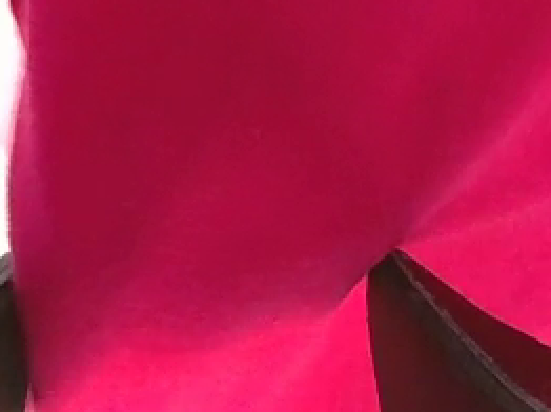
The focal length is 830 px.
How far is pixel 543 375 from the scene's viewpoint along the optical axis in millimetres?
93

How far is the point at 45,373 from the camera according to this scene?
159 mm

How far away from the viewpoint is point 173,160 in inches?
5.95

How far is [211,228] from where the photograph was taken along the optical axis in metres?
0.16
